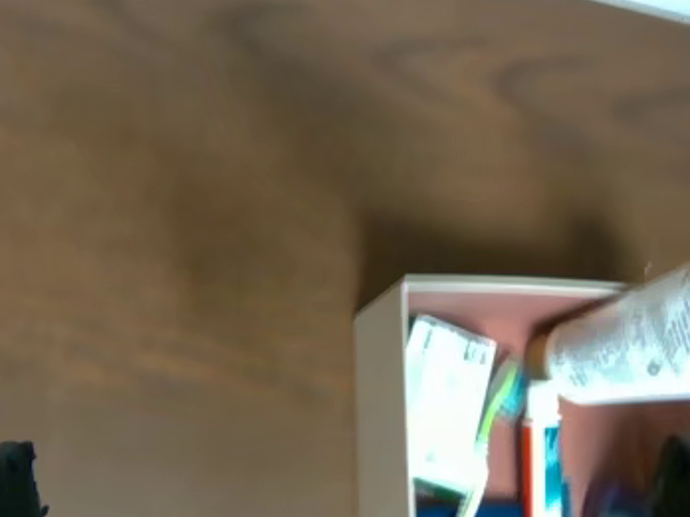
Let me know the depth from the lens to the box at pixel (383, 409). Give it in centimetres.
32.5 cm

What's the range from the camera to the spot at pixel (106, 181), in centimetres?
38.5 cm

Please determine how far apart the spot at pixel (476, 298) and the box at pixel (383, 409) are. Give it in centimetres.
7.7 cm

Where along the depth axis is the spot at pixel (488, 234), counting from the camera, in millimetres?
439 mm

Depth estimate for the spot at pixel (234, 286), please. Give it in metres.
0.385 m

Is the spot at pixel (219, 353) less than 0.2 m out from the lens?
No

